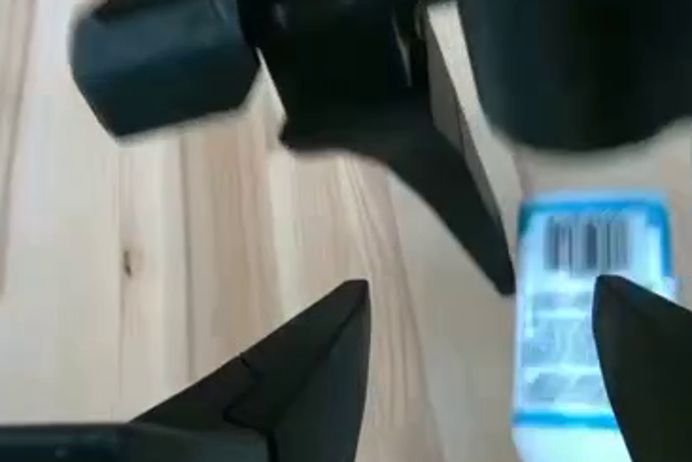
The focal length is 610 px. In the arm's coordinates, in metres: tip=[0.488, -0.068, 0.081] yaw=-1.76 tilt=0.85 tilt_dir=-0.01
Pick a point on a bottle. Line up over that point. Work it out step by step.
Bottle: at (592, 231)
Going straight down, the gripper lands at: (502, 358)
Error right in the image ≈ 0.024 m
Error up in the image ≈ 0.030 m
Image right, in the arm's axes = (cos(yaw), sin(yaw)) = (cos(-1.76), sin(-1.76)) = (-0.188, -0.982)
Image up, in the arm's axes = (-sin(yaw), cos(yaw)) = (0.982, -0.188)
Move = error right · image right + error up · image up = 0.024 · (-0.188, -0.982) + 0.030 · (0.982, -0.188) = (0.025, -0.029) m
New position = tip + move = (0.488, -0.068) + (0.025, -0.029) = (0.513, -0.097) m
Length of the move = √(0.025² + (-0.029)²) = 0.038 m
Lined up before moving (within 0.02 m)? 0.038 ≥ 0.02, so no
